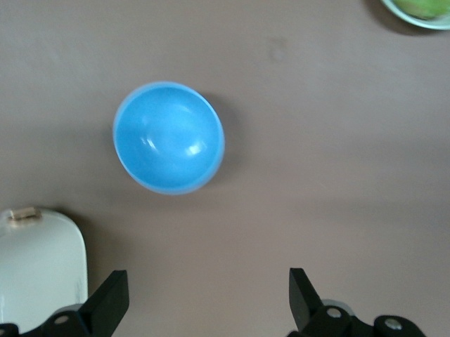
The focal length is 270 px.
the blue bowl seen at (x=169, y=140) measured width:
5 inches
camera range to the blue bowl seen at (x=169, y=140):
15 inches
